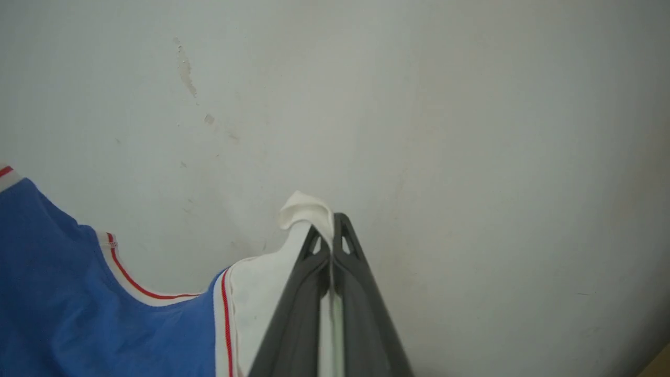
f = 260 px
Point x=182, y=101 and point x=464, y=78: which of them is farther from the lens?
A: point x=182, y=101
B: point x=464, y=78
A
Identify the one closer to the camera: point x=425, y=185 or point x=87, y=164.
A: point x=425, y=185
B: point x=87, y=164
A
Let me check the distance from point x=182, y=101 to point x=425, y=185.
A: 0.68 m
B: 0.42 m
B
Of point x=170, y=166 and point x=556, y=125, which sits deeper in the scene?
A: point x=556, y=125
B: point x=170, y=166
B
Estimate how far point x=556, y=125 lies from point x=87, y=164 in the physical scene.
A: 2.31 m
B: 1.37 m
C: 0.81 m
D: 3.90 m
C
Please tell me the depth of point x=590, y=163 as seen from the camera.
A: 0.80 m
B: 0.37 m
B
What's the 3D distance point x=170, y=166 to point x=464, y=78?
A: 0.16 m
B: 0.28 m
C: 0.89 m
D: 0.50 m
D
